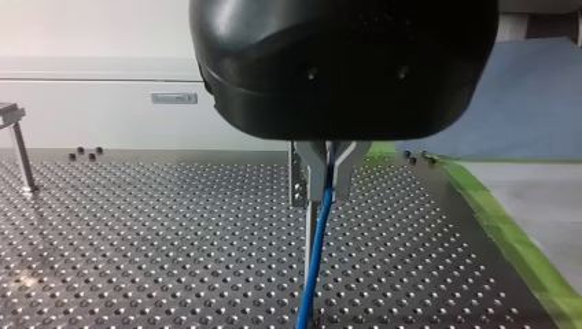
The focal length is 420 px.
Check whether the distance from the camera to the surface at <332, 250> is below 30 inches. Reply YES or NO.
YES
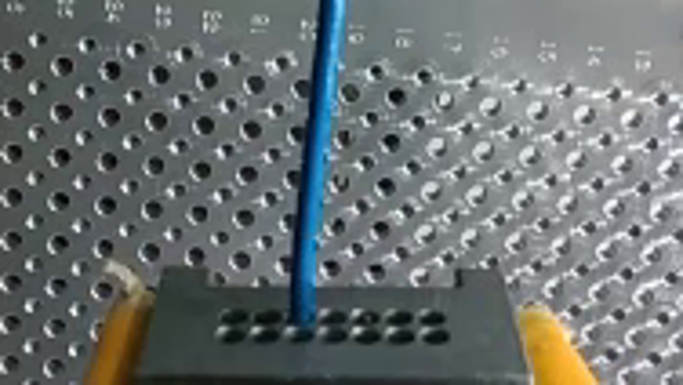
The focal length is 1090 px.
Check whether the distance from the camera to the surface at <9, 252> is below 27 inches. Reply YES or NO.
YES
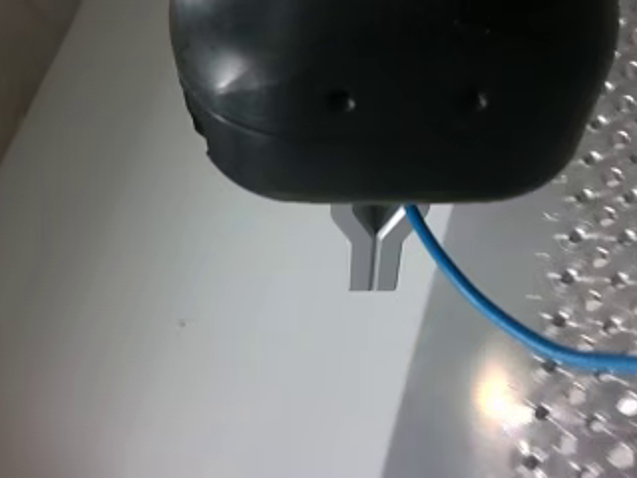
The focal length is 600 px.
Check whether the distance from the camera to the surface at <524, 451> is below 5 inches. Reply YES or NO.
NO
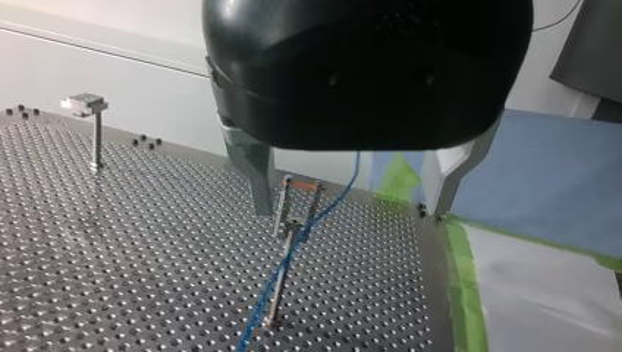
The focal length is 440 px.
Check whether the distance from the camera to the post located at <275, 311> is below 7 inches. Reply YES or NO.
NO
